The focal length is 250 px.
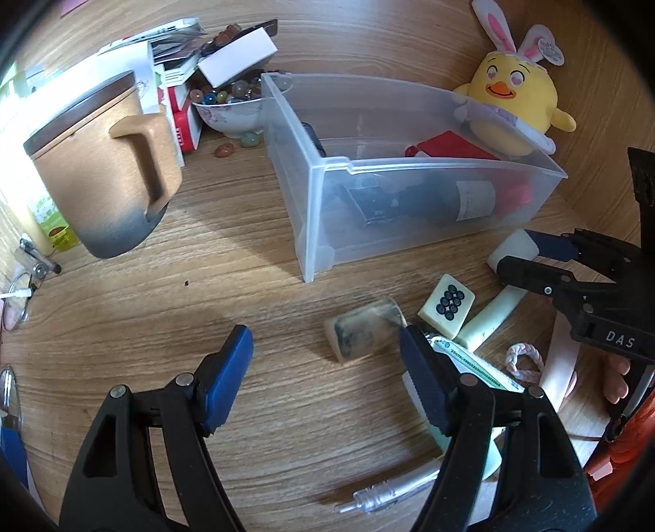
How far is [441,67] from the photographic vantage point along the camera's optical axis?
0.910 ft

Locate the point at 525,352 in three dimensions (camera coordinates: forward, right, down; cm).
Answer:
(11.7, 12.6, 5.6)

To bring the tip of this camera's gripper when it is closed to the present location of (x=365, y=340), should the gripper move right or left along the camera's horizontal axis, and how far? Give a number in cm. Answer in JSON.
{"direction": "right", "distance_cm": 1.8}

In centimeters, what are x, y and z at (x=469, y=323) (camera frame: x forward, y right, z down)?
(12.3, 8.0, 3.3)

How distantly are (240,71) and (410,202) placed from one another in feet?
0.665

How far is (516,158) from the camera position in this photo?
0.663ft

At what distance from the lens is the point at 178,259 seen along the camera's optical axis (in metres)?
0.144

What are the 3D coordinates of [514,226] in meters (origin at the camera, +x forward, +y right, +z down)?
(0.199, 0.187, -0.038)

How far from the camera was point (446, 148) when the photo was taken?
232mm

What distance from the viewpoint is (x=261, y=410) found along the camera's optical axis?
102mm

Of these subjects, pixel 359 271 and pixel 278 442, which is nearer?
pixel 278 442

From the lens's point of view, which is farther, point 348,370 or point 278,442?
point 348,370

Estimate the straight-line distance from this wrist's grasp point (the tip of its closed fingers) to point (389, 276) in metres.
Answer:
0.053

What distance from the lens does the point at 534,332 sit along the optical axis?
0.440ft

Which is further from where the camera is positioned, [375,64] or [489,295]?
[375,64]

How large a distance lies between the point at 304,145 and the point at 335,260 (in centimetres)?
7.1

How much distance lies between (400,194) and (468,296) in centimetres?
7.3

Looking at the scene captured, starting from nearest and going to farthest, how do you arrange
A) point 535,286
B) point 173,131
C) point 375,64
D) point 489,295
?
point 535,286
point 489,295
point 173,131
point 375,64

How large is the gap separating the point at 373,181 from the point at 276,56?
268 mm

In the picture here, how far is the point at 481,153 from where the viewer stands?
0.208 meters

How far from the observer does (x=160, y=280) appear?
0.134 metres

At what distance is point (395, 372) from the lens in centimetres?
11.8

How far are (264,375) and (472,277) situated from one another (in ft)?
0.486

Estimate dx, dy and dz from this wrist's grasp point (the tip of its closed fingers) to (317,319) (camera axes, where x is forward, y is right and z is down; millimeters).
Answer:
(2, -5, -6)

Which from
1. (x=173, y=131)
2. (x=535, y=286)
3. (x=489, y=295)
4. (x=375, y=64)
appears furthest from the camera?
(x=375, y=64)

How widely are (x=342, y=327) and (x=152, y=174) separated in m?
0.151

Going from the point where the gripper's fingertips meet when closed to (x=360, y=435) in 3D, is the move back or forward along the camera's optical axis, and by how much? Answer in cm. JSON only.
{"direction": "back", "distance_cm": 3.2}
